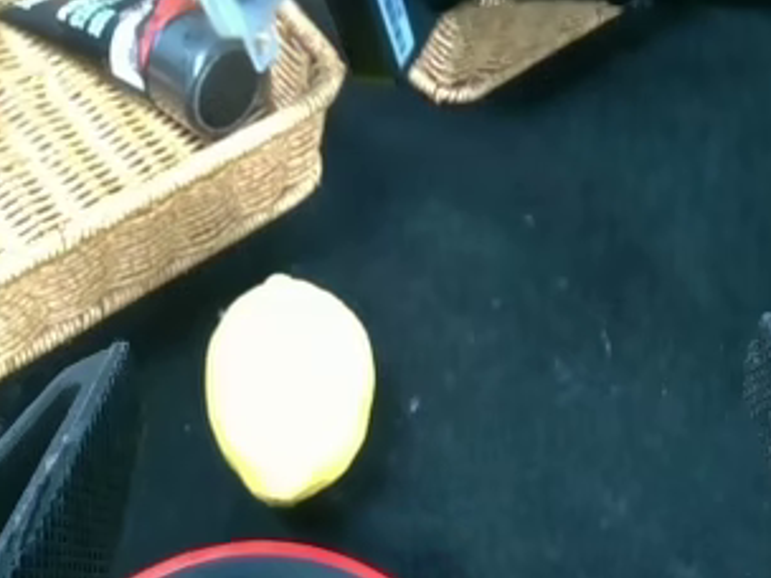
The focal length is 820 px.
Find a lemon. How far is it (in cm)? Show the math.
Position in the image: (287, 348)
Edges: (290, 277), (290, 503)
Apparent size = 503 - 277 = 226 px
Actual size ≈ 8.4 cm
Depth = focal length * actual size / apparent size = 820 * 8.4 / 226 = 30.5 cm
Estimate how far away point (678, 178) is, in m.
0.435
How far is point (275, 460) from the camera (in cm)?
29.2
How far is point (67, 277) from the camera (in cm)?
30.5
